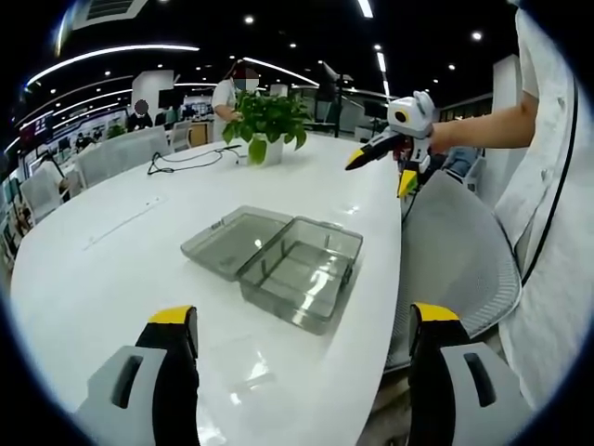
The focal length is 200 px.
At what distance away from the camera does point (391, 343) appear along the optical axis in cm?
19.4

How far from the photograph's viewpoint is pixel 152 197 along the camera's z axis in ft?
1.47

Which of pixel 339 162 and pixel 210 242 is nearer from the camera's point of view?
pixel 210 242

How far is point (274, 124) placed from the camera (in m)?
0.64

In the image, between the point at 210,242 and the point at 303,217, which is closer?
the point at 210,242

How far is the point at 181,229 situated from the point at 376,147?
0.41 metres

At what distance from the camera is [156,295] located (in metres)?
0.20

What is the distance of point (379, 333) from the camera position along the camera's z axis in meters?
0.20

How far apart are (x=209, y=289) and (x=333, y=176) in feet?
1.90

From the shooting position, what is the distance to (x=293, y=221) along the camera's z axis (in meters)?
0.32

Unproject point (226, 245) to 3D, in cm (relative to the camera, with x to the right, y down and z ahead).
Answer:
(-11.2, 3.5, 27.9)

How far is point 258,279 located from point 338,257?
13.4cm

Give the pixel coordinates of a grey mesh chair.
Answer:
(465, 251)

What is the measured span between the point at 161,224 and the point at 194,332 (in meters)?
0.36

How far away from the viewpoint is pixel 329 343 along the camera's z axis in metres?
0.19

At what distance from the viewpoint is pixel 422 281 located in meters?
0.26

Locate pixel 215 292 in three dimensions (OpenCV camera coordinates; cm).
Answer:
(-11.4, 9.3, 23.3)

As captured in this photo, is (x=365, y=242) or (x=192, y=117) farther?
(x=192, y=117)
